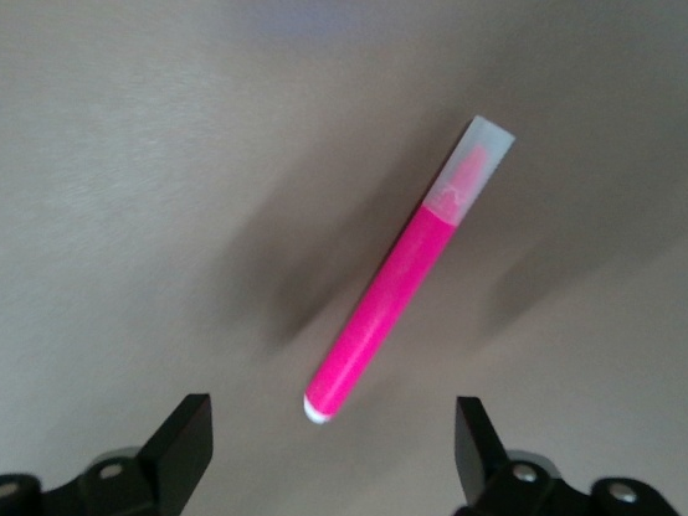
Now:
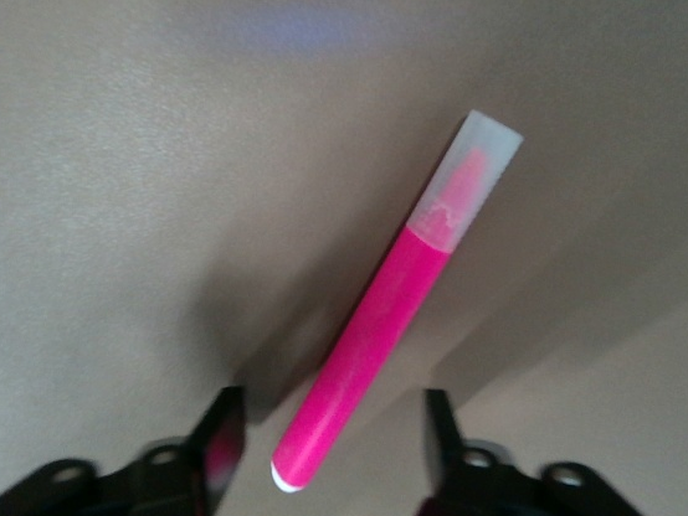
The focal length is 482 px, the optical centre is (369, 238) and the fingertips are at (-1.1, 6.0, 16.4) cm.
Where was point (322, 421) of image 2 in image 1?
[350, 360]
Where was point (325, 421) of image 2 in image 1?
[354, 359]
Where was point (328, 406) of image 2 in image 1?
[356, 348]
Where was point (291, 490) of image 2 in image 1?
[322, 419]
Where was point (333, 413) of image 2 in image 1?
[360, 353]
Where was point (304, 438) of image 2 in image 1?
[334, 374]
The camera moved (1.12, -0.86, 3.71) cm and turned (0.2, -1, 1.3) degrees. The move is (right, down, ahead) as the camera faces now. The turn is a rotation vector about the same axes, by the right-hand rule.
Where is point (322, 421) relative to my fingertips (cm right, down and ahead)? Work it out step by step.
In image 1: (350, 360)
Lens distortion: small
Without the rotation = (350, 360) rotated by (-0.2, 1, -1.3) degrees = (361, 362)
Disparity in y = 362 - 421 = -59 px
Pixels from centre = 362 - 238 = 124 px
Depth = (focal length · move down - pixels from centre · move ahead) / disparity = (482 · (-0.86) - 124 · 3.71) / (-59) = (-414.52 - 460.04) / (-59) = -874.56 / (-59) = 14.8 cm
Right of the camera = (x - centre x) · depth / focal length = (322 - 369) · 14.8 / 482 = -1.4 cm
Down from the camera = (y - centre y) · depth / focal length = (421 - 238) · 14.8 / 482 = 5.6 cm
From the fingertips = (right, down, depth) - fingertips = (-1.4, 5.6, 14.8) - (-1.1, 6.0, 16.4) = (-0.3, -0.4, -1.6) cm
Is that point where the fingertips would close? yes
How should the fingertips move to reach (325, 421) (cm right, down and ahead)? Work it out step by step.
In image 1: (354, 359)
Lens distortion: small
Without the rotation = (354, 359) rotated by (-0.2, 1, -1.3) degrees = (365, 361)
Disparity in y = 361 - 421 = -60 px
Pixels from centre = 361 - 238 = 123 px
Depth = (focal length · move down - pixels from centre · move ahead) / disparity = (482 · (-0.86) - 123 · 3.71) / (-60) = (-414.52 - 456.33) / (-60) = -870.85 / (-60) = 14.5 cm
Right of the camera = (x - centre x) · depth / focal length = (325 - 369) · 14.5 / 482 = -1.3 cm
Down from the camera = (y - centre y) · depth / focal length = (421 - 238) · 14.5 / 482 = 5.5 cm
From the fingertips = (right, down, depth) - fingertips = (-1.3, 5.5, 14.5) - (-1.1, 6.0, 16.4) = (-0.2, -0.5, -1.9) cm
Is that point where the fingertips would close? yes
